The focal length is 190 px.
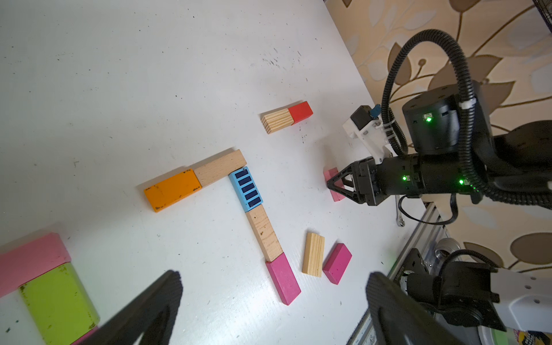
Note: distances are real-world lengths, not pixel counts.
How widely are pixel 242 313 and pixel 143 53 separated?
359mm

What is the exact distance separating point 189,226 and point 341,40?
63.5 cm

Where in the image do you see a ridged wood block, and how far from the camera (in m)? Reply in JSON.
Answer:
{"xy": [312, 254], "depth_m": 0.318}

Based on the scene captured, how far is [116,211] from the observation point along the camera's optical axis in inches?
8.31

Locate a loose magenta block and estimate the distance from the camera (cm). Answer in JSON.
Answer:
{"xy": [337, 262], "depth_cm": 32.9}

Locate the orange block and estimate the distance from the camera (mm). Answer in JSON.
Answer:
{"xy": [172, 190], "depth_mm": 232}

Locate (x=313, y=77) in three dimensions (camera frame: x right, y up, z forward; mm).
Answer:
(91, 212, 461)

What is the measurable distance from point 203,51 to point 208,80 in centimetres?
5.3

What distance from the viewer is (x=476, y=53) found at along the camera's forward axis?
1.461 ft

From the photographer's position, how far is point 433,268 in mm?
496

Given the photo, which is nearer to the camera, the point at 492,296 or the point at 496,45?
the point at 492,296

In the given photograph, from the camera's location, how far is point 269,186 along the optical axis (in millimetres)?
318

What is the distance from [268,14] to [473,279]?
62.3cm

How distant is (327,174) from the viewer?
1.288ft

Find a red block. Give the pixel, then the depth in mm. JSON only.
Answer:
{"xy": [300, 112], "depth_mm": 383}

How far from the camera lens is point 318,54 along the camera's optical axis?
1.641 ft

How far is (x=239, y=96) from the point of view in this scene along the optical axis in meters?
0.337

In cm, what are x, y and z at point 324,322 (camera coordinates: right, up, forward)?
(7.6, -22.1, 30.2)

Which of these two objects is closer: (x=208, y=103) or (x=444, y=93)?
(x=444, y=93)

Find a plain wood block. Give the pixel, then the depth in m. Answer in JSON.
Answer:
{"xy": [220, 167], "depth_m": 0.271}

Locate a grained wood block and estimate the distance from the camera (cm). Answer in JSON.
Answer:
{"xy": [276, 121], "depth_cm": 34.6}

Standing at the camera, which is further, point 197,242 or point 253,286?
point 253,286

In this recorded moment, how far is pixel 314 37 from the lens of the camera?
1.674 ft
